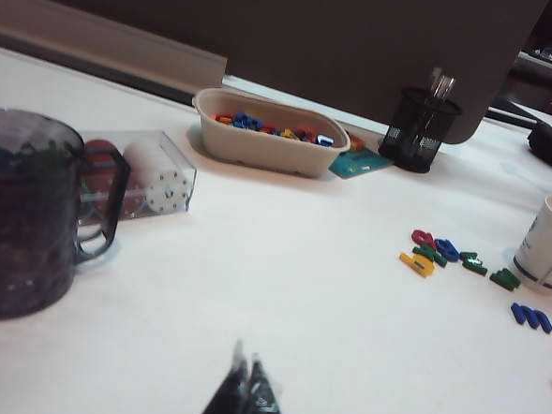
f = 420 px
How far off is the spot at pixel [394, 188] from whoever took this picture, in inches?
22.1
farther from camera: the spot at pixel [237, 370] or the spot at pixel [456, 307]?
spot at pixel [456, 307]
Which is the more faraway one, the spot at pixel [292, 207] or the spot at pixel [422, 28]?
spot at pixel [422, 28]
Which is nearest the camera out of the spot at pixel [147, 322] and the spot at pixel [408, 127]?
spot at pixel [147, 322]
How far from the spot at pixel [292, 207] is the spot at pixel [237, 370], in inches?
8.3
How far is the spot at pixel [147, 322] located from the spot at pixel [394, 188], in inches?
15.1
